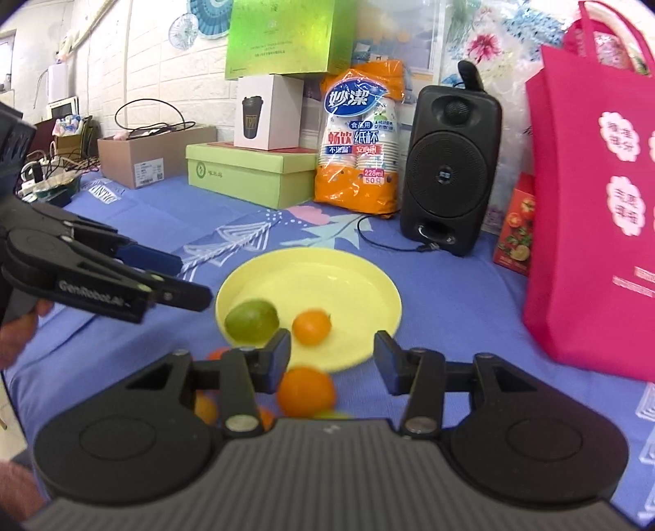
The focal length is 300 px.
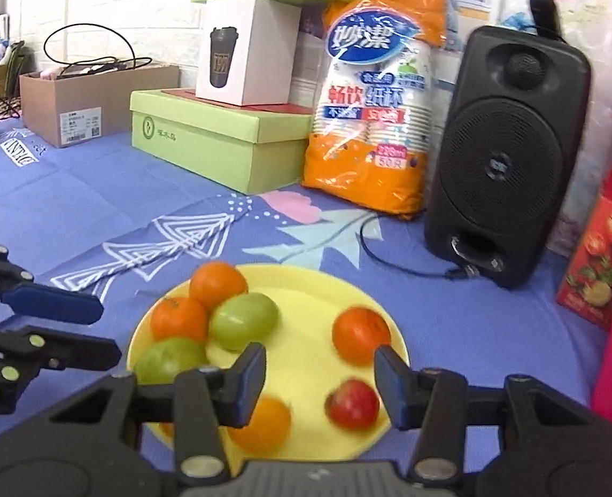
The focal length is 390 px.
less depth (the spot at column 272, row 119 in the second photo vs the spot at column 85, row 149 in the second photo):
The spot at column 272, row 119 in the second photo.
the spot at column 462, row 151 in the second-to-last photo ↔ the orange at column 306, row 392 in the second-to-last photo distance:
0.331 m.
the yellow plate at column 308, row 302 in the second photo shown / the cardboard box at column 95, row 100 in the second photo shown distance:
0.542 m.
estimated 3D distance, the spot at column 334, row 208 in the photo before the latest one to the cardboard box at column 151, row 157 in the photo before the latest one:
0.456 m.
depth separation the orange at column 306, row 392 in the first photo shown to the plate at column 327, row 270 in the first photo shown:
0.169 m.
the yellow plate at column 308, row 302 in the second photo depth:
0.304 m.
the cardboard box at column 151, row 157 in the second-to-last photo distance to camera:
0.592 m.
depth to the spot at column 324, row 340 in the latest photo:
0.274 m.
